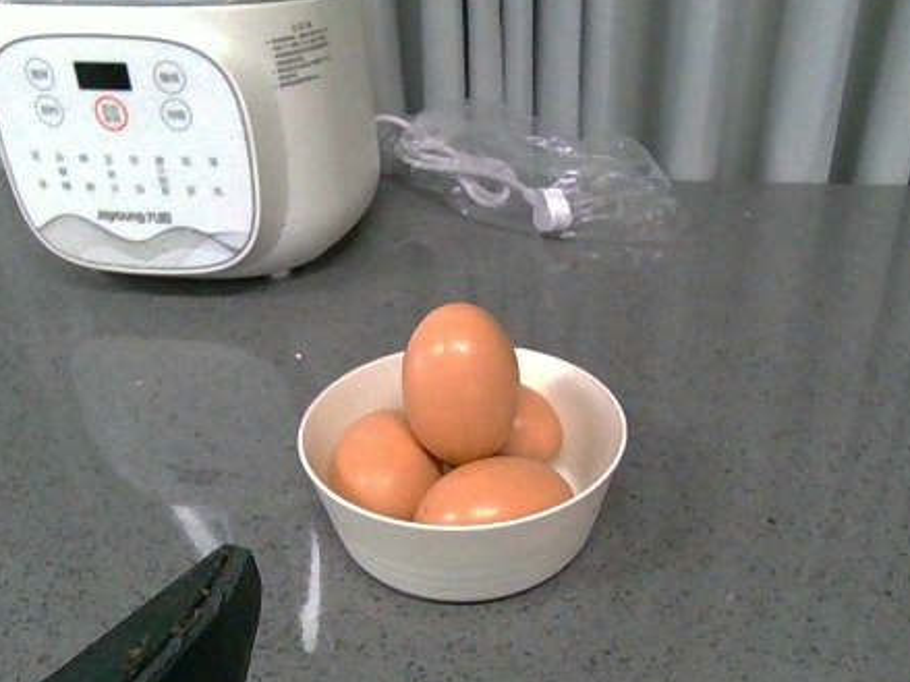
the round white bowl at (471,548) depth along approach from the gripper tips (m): 0.125
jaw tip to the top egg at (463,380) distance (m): 0.187
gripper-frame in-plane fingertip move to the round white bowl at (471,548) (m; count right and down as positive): -0.021, 0.107
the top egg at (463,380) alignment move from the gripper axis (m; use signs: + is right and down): -0.025, 0.072
